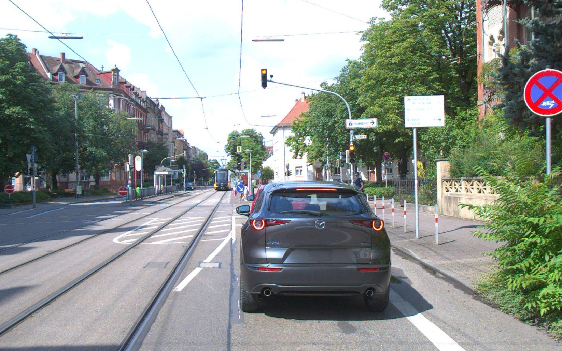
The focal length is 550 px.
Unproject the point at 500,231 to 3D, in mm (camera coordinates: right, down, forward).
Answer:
(2801, 686, 7023)

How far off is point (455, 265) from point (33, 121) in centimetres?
4181

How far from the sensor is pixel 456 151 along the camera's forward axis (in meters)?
19.4

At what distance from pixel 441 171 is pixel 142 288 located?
1537 centimetres

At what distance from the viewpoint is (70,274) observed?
30.7 ft

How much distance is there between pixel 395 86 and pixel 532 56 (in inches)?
822

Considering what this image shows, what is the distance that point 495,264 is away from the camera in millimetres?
8072

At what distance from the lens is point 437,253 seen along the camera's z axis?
11672 mm

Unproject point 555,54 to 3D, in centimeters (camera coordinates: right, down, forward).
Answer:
(571, -240, 1143)

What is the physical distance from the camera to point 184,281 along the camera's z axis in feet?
28.1

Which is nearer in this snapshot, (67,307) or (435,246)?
(67,307)

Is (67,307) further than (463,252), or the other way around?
(463,252)

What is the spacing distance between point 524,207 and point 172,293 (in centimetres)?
475

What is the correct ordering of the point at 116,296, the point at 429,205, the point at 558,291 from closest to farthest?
the point at 558,291, the point at 116,296, the point at 429,205

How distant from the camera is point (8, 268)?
10251mm

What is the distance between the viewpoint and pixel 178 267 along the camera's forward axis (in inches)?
391

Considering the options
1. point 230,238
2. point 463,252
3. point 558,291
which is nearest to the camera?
point 558,291

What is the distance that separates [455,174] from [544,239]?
13.9 m

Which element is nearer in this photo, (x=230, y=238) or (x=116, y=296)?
(x=116, y=296)

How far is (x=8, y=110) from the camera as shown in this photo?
43908 mm

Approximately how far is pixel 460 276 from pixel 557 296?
11.2 feet

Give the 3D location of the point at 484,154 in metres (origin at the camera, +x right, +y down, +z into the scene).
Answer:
(6.58, -0.65, 17.78)

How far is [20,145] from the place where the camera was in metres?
47.4
